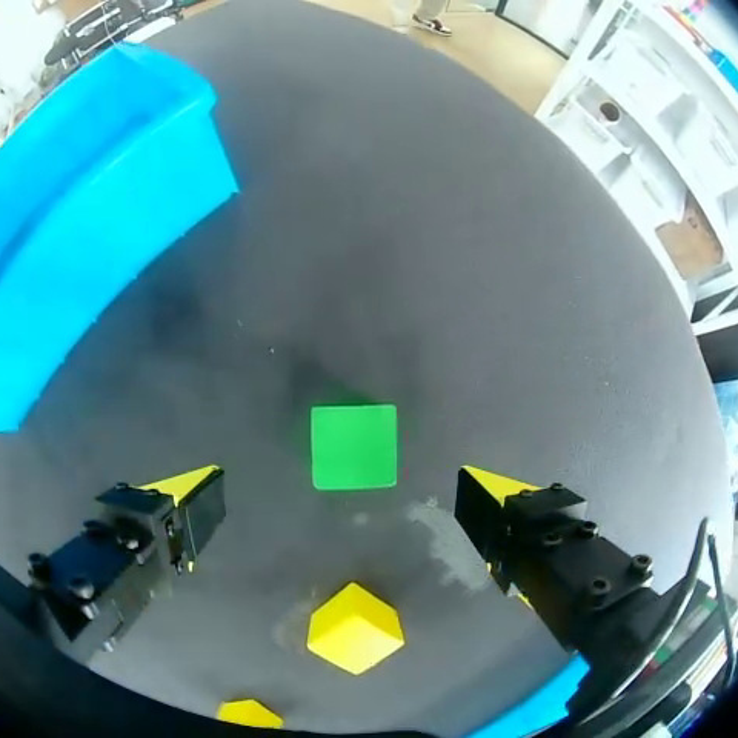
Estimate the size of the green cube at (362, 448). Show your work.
Real span ≈ 2.9 cm
Endpoints: (311, 448), (397, 448)
Apparent span = 397 - 311 = 86 px
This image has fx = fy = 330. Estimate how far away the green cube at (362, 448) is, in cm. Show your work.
Distance from the camera = focal length × real span / apparent span = 330 × 2.9 / 86 = 11.1 cm
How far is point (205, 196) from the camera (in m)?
0.136
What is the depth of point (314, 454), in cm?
10.6
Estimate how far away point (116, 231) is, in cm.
10.8
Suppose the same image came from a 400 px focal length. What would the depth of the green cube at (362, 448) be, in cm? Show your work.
Distance from the camera = focal length × real span / apparent span = 400 × 2.9 / 86 = 13.5 cm
